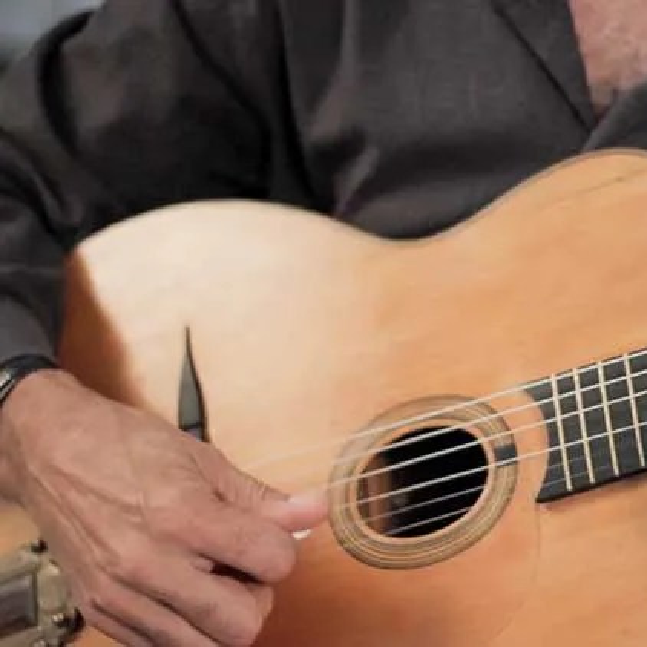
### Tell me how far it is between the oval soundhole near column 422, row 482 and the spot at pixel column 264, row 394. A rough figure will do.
94 mm

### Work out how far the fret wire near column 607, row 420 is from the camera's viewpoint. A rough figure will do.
1036 mm

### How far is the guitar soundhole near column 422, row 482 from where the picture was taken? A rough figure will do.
1088 mm

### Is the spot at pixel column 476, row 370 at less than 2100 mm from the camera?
Yes

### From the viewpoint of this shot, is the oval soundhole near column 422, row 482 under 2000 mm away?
Yes

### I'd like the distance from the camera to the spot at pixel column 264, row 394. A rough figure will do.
1119 mm

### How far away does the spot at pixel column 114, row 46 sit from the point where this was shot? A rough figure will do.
1213 mm

